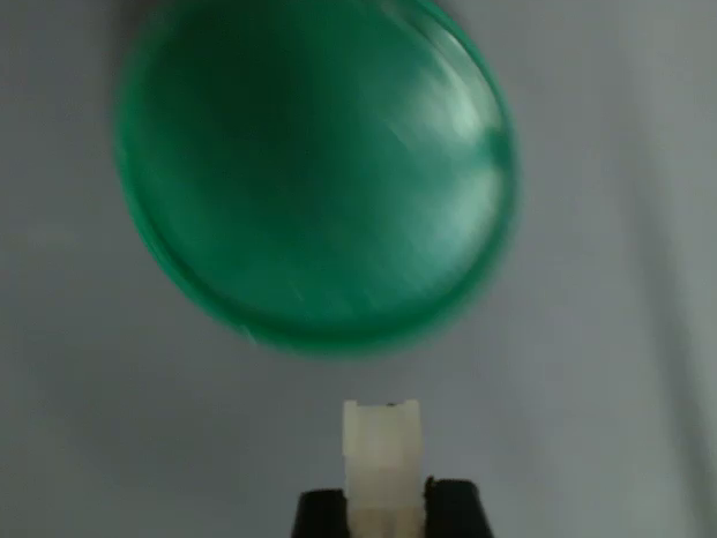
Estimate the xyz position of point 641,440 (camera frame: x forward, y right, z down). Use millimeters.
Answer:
(195, 78, 47)

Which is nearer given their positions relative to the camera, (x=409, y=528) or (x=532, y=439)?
(x=409, y=528)

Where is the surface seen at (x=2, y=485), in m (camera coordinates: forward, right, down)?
(0.222, -0.111, 0.068)

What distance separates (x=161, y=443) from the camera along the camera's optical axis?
210 millimetres

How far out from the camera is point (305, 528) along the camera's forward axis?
0.099 m

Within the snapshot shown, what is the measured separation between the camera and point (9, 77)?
0.161 meters

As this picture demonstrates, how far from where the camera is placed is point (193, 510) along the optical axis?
0.722 feet

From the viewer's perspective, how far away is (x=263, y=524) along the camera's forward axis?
0.220 m

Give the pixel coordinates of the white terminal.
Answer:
[380,446]

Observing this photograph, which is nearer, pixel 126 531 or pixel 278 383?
pixel 278 383

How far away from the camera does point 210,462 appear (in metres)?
0.211

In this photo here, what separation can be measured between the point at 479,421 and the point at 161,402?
0.299 feet

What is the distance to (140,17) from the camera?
0.158 meters

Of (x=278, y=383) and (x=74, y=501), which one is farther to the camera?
(x=74, y=501)

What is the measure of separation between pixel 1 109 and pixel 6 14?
0.075ft

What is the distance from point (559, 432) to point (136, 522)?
134 mm

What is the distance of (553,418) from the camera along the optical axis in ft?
0.638
